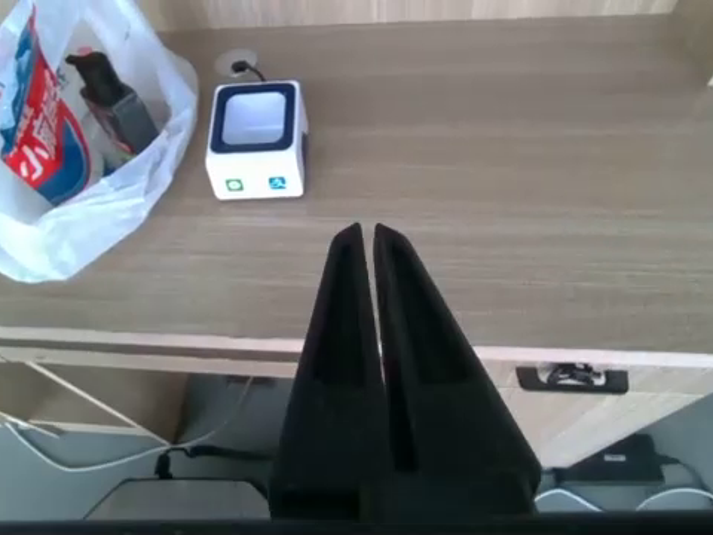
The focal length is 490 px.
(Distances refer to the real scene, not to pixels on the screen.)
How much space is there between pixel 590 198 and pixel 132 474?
1.004m

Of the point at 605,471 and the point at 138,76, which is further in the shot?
the point at 605,471

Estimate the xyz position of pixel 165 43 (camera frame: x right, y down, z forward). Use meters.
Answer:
(-0.270, -0.317, 0.666)

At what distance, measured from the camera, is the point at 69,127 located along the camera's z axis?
492mm

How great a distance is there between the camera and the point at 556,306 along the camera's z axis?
428 mm

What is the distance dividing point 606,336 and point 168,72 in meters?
0.512

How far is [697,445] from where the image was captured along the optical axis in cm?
104.1

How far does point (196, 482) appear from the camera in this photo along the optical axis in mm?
985

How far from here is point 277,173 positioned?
1.570 feet

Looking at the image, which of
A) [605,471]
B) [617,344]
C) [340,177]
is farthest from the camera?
[605,471]

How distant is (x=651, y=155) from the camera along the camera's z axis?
0.526 meters

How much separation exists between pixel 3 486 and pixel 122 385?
428 millimetres

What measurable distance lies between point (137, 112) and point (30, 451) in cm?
93.0

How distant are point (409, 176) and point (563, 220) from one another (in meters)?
0.158

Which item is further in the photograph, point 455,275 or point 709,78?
point 709,78

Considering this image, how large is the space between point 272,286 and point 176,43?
17.48 inches

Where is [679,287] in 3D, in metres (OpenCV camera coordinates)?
(0.279, 0.017, 0.437)

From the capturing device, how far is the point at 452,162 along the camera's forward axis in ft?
1.737

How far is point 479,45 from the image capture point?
0.649 meters

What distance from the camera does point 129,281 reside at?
449mm

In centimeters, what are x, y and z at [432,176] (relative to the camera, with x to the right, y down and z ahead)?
(8.0, -9.7, 51.9)

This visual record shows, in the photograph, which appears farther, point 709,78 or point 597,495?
point 597,495

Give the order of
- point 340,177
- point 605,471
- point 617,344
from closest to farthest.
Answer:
point 617,344
point 340,177
point 605,471
